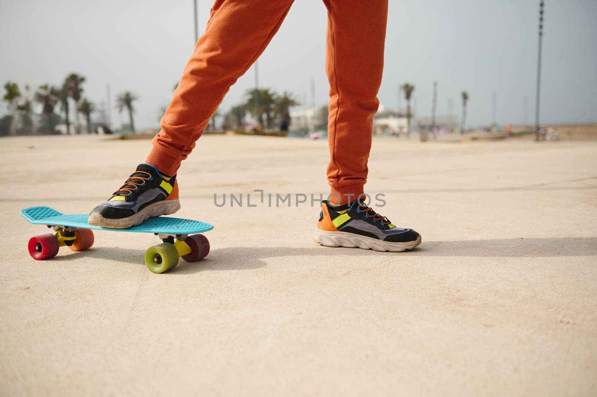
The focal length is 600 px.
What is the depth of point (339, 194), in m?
1.70
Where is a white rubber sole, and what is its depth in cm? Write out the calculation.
Location: (360, 242)
Opposite edges: (313, 236), (420, 243)
Apparent size = sqrt((420 - 313)**2 + (243 - 236)**2) = 107 px
True size ~ 30.0 cm
Depth = focal length * true size / apparent size = 600 * 30.0 / 107 = 168.2 cm
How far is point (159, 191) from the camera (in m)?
1.53
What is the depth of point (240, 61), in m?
1.49
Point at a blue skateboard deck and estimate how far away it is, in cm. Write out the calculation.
Location: (143, 227)
Opposite edges: (21, 213), (212, 227)
Apparent size = sqrt((212 - 21)**2 + (227 - 213)**2) = 192 px
True size ~ 48.9 cm
Depth = focal length * true size / apparent size = 600 * 48.9 / 192 = 152.8 cm
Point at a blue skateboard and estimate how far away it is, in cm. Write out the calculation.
Location: (85, 238)
Opposite edges: (21, 213), (209, 243)
Apparent size = sqrt((209 - 21)**2 + (243 - 213)**2) = 190 px
True size ~ 48.2 cm
Depth = focal length * true size / apparent size = 600 * 48.2 / 190 = 152.2 cm
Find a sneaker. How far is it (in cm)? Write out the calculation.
Location: (362, 229)
Opposite edges: (319, 220), (420, 242)
Apparent size = sqrt((420 - 319)**2 + (242 - 220)**2) = 103 px
True size ~ 28.9 cm
Depth = focal length * true size / apparent size = 600 * 28.9 / 103 = 168.3 cm
